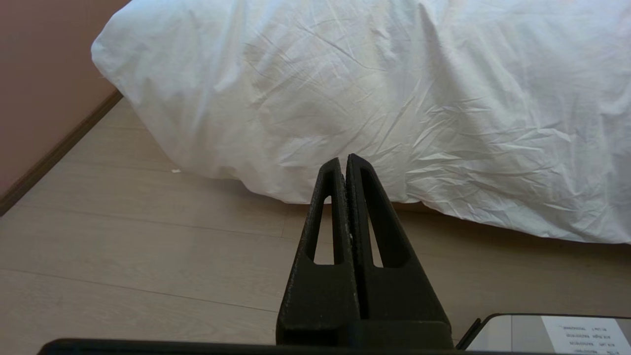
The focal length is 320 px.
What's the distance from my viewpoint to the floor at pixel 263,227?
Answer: 90.7 centimetres
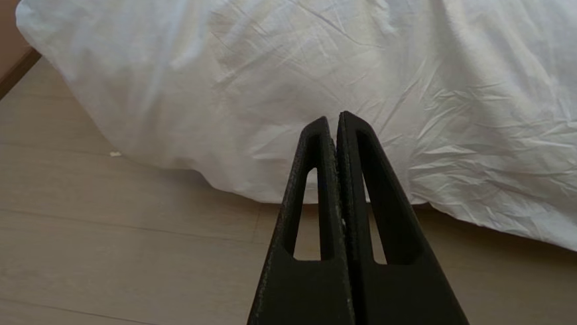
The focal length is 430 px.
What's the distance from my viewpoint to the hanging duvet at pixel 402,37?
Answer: 55.3 centimetres
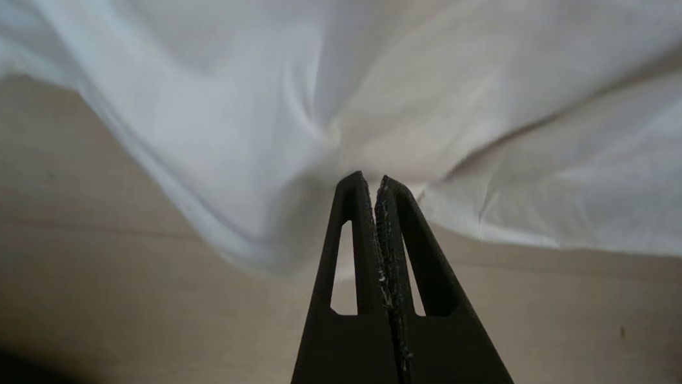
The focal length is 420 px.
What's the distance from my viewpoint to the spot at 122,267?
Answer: 45.0 centimetres
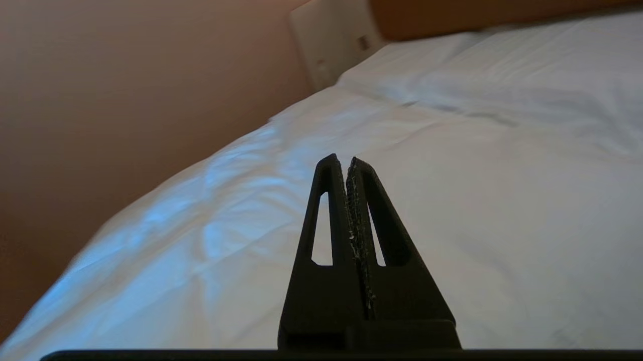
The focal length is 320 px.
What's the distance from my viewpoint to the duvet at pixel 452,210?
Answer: 55.7 centimetres
